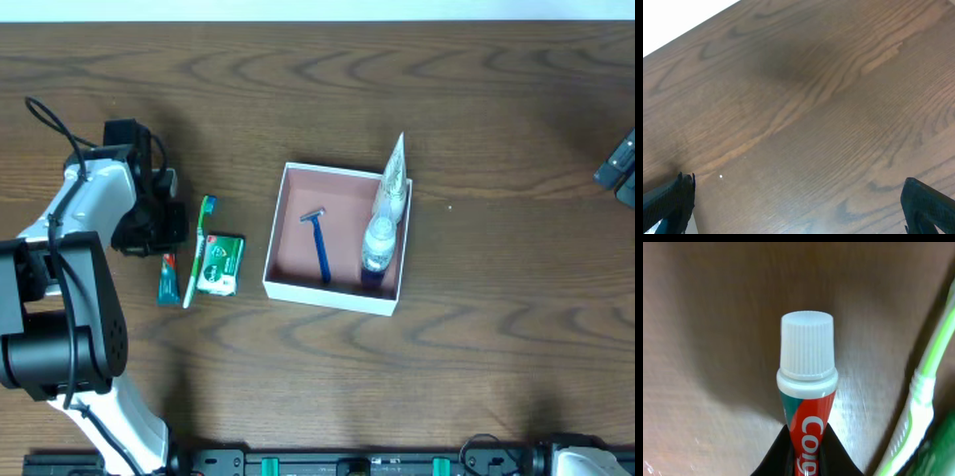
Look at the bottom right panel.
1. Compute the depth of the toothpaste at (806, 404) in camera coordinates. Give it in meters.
Depth: 0.066 meters.
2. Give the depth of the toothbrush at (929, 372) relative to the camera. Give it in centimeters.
Maybe 8.0 centimeters.
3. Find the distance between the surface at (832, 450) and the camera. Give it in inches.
Approximately 2.6 inches.
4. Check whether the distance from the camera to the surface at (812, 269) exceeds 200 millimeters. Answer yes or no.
No.
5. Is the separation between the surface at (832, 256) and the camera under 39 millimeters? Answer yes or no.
No.
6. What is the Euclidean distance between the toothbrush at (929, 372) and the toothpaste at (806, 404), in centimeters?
It's about 5.0 centimeters.
